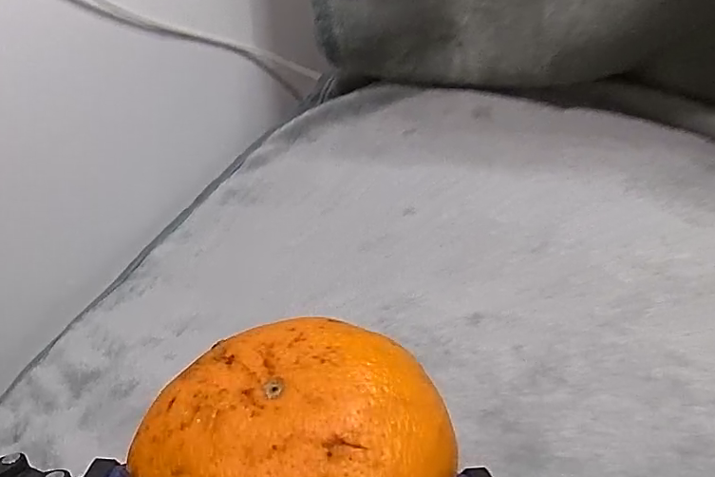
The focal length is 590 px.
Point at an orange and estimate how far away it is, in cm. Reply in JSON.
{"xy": [292, 460], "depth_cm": 10.2}
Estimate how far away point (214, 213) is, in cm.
36.8
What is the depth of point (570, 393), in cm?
18.3
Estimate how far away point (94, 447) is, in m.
0.268
